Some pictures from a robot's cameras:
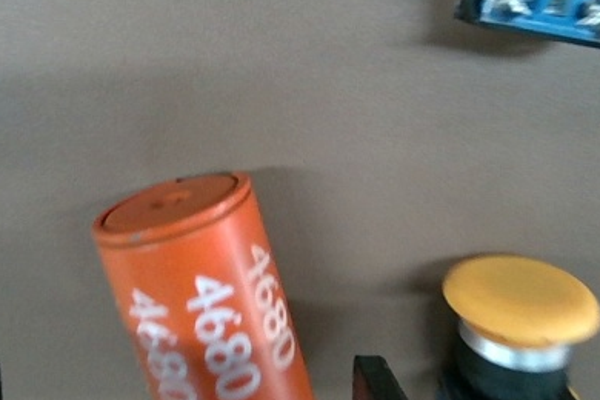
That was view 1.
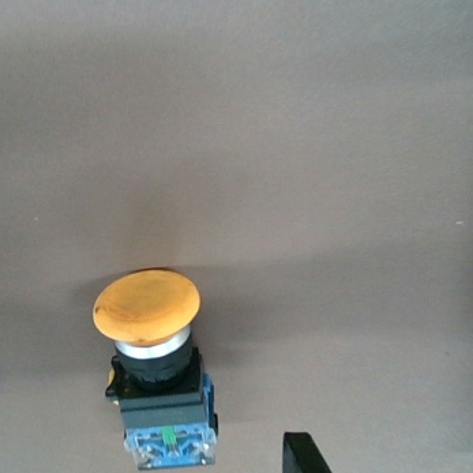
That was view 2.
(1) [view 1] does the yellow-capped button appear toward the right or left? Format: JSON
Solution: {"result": "right"}
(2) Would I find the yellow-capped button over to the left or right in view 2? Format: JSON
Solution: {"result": "left"}
